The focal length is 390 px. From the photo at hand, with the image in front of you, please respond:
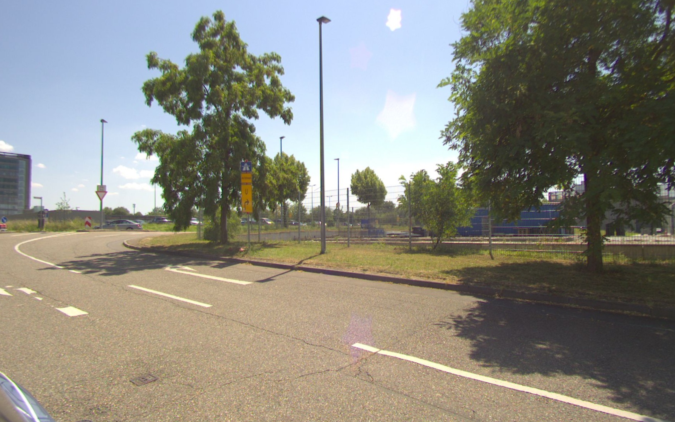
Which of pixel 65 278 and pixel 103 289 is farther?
pixel 65 278

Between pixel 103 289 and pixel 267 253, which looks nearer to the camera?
pixel 103 289

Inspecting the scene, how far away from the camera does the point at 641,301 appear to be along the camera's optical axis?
20.2ft

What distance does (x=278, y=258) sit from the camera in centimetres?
1263

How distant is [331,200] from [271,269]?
4629 millimetres

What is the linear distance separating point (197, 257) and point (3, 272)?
17.2 ft

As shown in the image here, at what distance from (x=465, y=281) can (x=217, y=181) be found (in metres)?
9.22

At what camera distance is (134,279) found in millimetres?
9452

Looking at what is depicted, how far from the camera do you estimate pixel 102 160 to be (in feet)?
95.2

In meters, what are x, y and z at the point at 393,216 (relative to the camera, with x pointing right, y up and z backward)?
(1.85, -0.18, -12.82)

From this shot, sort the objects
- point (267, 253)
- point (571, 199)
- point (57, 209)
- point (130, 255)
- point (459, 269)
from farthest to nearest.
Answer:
point (57, 209) → point (130, 255) → point (267, 253) → point (459, 269) → point (571, 199)

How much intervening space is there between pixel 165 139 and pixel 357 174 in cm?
3571

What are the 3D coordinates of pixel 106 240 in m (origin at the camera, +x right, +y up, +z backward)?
(-14.19, -1.79, -23.45)

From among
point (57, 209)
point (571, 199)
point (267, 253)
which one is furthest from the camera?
point (57, 209)

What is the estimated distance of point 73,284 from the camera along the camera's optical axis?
28.7ft

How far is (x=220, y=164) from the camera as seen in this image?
44.8 ft

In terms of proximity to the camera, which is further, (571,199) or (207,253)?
(207,253)

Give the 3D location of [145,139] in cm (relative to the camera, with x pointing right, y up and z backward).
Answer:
(-810, 294, -1620)

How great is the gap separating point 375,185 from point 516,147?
4185 cm

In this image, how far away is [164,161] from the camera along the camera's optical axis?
16.2 m

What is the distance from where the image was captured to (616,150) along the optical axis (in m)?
6.63

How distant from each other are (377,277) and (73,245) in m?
18.2

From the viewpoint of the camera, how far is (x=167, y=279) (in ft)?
31.1
